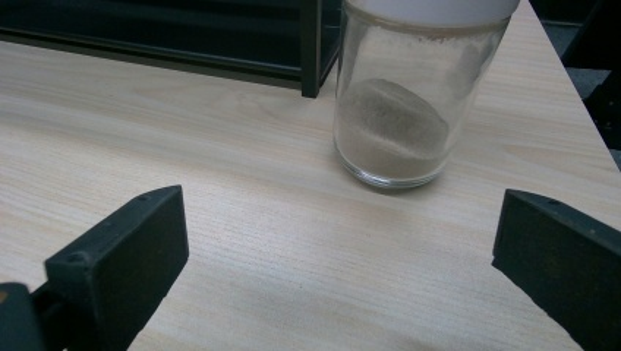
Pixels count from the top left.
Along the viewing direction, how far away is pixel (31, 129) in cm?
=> 22.2 cm
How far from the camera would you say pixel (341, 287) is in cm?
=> 14.6 cm
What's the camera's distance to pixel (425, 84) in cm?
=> 13.5 cm
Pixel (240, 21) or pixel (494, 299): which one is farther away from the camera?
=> pixel (240, 21)
